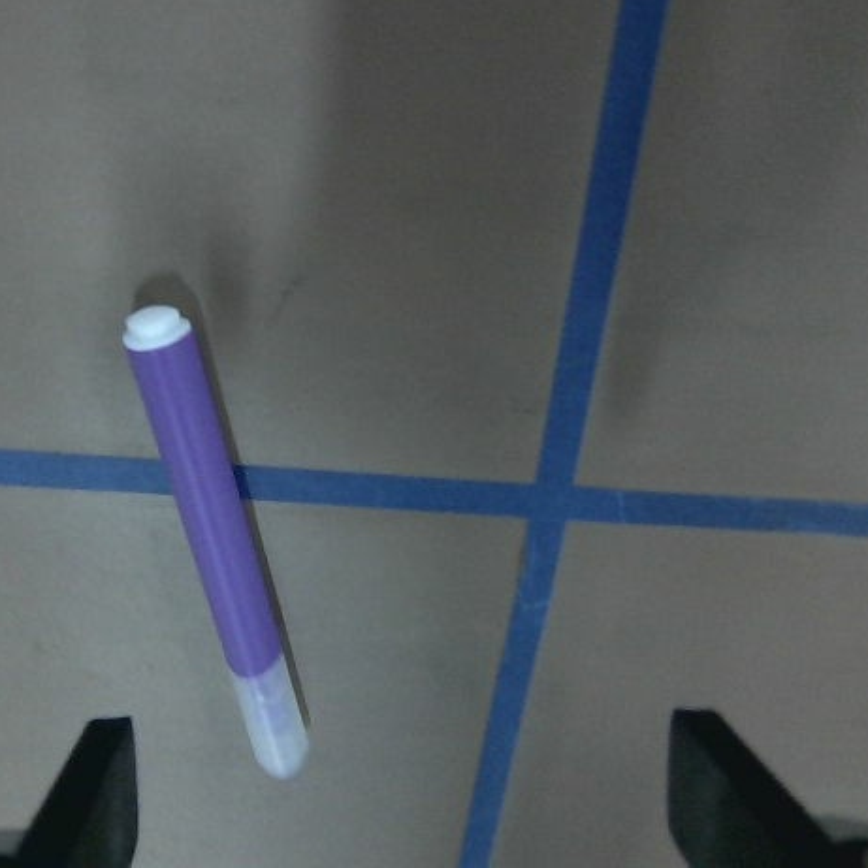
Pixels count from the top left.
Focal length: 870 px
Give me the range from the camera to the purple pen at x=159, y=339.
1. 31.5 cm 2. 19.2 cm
2. 19.2 cm
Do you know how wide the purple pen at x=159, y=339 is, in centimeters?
1.5 cm
